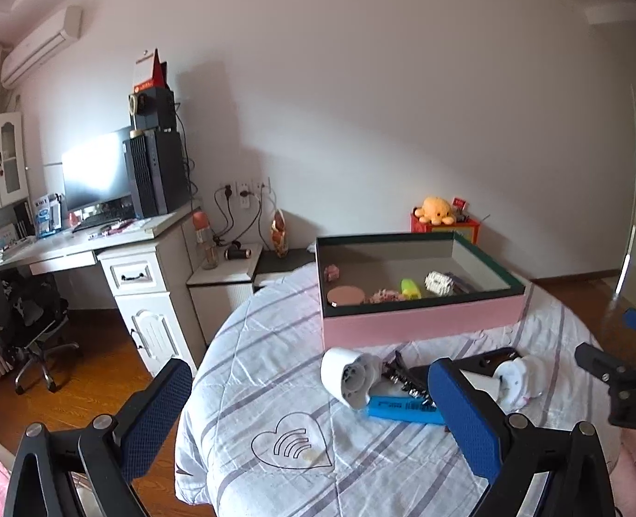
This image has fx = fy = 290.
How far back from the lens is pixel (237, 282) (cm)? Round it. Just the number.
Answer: 115
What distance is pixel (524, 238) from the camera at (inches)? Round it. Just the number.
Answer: 61
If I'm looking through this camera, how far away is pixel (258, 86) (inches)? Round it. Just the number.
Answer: 47
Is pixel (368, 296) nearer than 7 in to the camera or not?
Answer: no
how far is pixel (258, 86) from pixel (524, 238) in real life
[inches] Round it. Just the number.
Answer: 73
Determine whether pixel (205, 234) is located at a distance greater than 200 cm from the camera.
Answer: no
